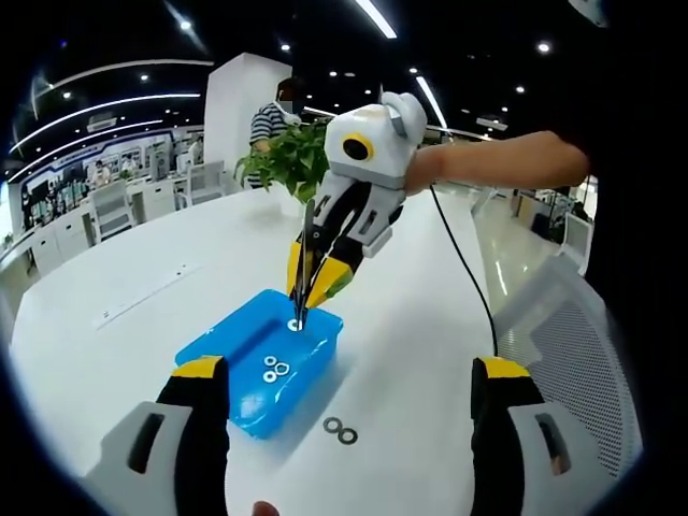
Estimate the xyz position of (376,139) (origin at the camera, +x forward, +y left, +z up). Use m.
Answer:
(0.156, -0.021, 0.091)

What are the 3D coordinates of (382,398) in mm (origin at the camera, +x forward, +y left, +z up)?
(217, -37, -156)

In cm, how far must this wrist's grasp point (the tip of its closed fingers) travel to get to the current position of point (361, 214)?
12.9

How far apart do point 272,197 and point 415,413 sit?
1.051m

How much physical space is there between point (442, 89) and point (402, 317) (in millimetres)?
4859

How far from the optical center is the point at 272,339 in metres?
0.282

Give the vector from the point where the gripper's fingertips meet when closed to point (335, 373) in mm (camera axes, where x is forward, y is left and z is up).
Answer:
(131, 19, -79)

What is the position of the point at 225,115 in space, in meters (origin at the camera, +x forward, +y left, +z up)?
(2.434, 1.778, 2.062)

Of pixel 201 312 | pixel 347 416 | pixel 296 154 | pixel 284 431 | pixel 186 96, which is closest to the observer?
pixel 284 431

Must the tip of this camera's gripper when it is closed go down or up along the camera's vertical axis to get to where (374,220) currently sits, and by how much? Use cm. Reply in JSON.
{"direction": "up", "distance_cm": 9.1}

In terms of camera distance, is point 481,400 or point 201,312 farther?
point 201,312

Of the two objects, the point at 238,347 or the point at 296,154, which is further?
the point at 296,154

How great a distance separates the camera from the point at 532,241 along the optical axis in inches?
131.02

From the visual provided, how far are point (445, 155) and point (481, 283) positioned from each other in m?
0.331

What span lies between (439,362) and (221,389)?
0.884 feet

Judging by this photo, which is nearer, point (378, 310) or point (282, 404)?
point (282, 404)

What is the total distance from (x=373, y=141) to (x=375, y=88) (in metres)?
5.066

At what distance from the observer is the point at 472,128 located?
4420 mm

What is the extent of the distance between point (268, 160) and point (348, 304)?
515 mm

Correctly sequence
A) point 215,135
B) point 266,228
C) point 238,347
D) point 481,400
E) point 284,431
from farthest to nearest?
1. point 215,135
2. point 266,228
3. point 238,347
4. point 284,431
5. point 481,400

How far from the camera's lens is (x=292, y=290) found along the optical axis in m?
0.187

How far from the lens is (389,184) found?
0.636ft

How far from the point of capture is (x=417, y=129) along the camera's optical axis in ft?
0.516

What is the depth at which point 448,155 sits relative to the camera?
236 millimetres

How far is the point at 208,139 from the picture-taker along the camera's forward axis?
8.729 ft

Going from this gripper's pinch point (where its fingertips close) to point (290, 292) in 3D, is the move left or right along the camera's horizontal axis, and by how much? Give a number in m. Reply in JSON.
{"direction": "left", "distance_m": 0.053}

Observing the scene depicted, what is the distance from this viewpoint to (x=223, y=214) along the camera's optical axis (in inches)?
30.51
